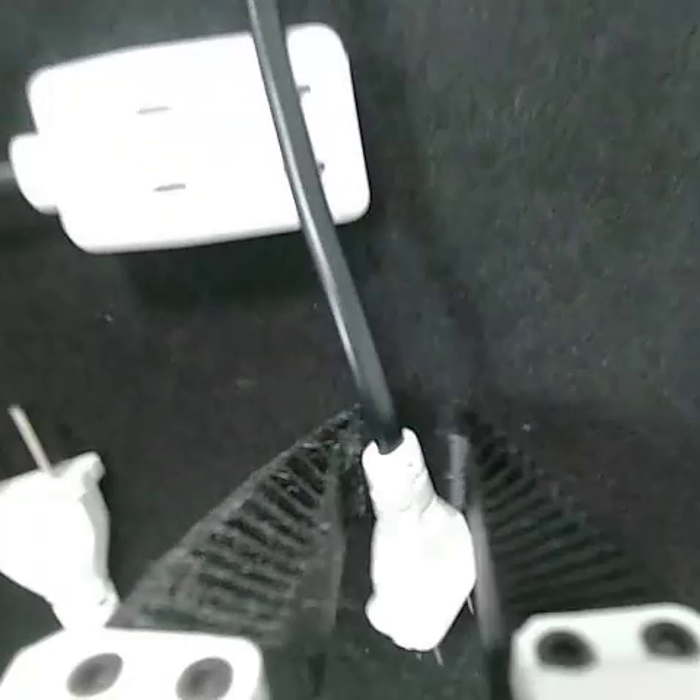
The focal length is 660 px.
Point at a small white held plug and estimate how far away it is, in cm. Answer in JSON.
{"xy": [411, 562], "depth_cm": 11.6}
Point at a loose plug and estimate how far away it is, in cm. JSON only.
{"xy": [44, 533], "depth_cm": 13.0}
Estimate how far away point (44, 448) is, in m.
0.129
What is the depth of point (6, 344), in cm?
12.6
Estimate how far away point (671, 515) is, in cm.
13.0
